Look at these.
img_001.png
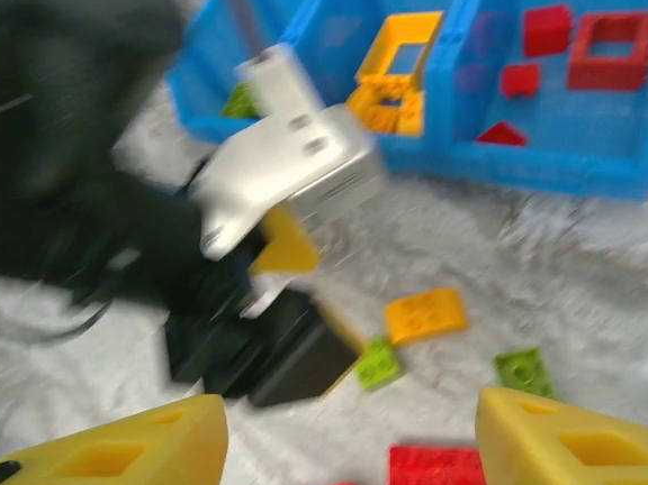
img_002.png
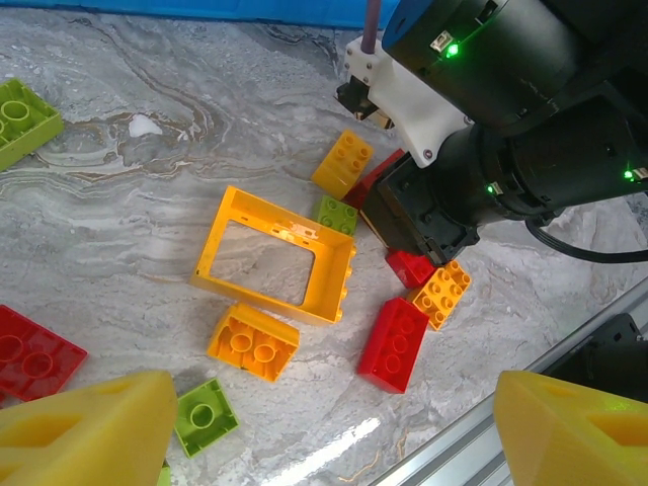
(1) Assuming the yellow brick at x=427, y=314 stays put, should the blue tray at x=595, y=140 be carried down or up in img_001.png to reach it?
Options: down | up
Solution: down
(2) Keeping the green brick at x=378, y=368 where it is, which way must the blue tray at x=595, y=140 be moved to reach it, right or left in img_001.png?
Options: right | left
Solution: left
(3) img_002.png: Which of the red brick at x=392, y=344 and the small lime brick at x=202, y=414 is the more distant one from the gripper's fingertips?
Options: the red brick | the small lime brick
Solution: the red brick
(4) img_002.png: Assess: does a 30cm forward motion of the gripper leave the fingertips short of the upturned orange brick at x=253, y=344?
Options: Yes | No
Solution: No
